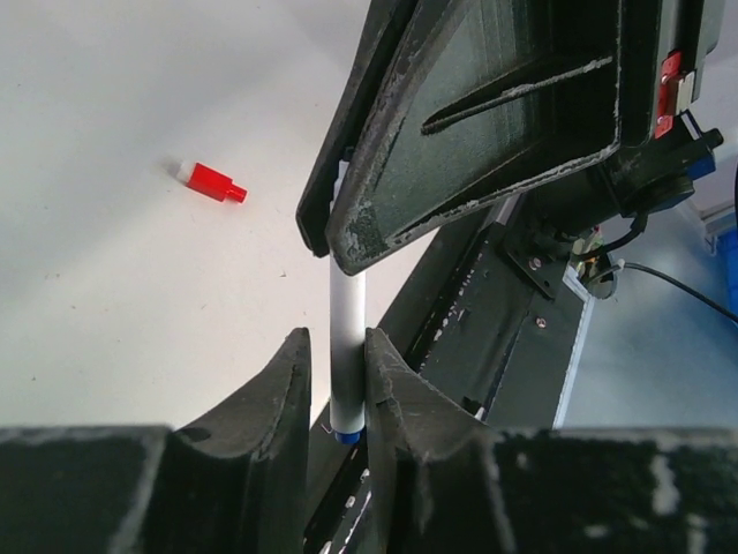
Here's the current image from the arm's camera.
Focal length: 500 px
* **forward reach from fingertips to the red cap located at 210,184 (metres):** 0.152
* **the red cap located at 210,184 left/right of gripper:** left
